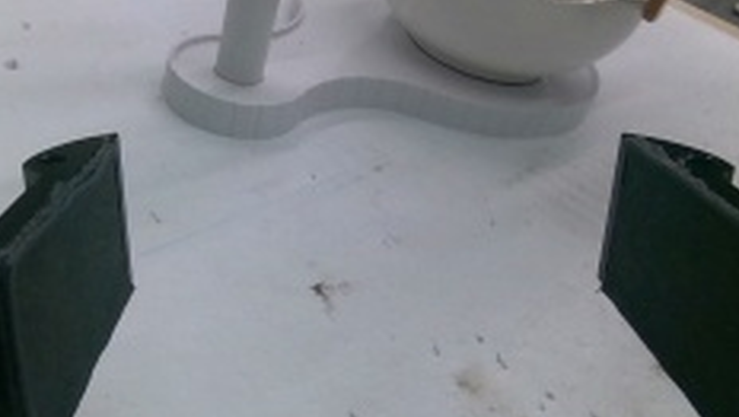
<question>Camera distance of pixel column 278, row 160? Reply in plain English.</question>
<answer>The distance between the lens and pixel column 278, row 160 is 26.3 cm.</answer>
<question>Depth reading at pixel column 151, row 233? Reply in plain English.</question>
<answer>The image puts pixel column 151, row 233 at a depth of 21.4 cm.</answer>
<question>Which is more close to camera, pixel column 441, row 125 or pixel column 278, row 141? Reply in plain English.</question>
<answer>Looking at pixel column 441, row 125 and pixel column 278, row 141, what sits nearer the lens is pixel column 278, row 141.</answer>
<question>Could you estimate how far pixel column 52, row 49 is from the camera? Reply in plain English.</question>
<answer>The estimated depth of pixel column 52, row 49 from the camera is 27.6 cm.</answer>
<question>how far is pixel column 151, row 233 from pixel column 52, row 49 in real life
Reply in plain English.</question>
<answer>The 3D distance between pixel column 52, row 49 and pixel column 151, row 233 comes to 11.6 cm.</answer>
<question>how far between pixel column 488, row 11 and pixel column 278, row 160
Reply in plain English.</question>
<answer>The real-world distance between pixel column 488, row 11 and pixel column 278, row 160 is approximately 11.1 cm.</answer>
